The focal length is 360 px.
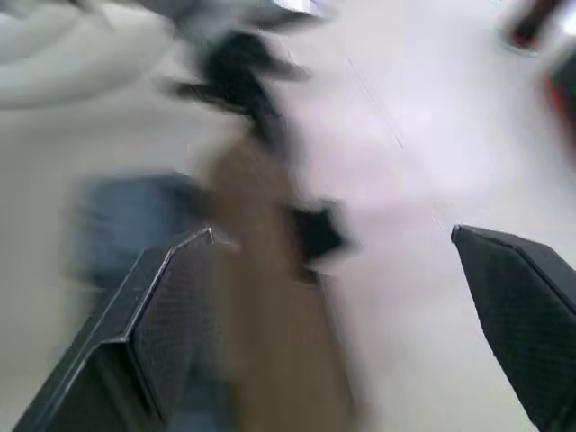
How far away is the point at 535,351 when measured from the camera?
67 millimetres

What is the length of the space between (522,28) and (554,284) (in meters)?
0.553

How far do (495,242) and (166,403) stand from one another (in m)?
0.078

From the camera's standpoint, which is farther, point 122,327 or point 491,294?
point 491,294

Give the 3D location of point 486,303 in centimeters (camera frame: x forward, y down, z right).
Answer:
(8.5, 2.1, 4.9)

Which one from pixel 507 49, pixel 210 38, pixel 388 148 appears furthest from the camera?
pixel 507 49

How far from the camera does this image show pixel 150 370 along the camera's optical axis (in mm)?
62

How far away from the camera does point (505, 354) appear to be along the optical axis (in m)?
0.077

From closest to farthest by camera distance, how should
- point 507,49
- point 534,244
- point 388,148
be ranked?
point 534,244, point 388,148, point 507,49

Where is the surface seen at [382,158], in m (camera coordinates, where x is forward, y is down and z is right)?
(0.350, -0.056, 0.098)

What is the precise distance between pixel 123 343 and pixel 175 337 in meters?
0.017

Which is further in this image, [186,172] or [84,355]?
[186,172]

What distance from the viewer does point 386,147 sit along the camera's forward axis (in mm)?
360

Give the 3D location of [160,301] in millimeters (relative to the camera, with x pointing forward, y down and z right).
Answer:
(67, 16, -23)

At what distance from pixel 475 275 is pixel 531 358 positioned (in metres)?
0.025

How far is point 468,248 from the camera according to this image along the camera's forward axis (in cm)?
9.3

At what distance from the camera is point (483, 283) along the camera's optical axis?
86 millimetres

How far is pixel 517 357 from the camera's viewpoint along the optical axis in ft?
0.237

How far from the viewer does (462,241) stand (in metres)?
0.097

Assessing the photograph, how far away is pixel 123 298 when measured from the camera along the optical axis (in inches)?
2.53

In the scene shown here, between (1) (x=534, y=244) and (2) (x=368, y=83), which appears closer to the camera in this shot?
(1) (x=534, y=244)

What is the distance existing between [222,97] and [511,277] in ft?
0.829
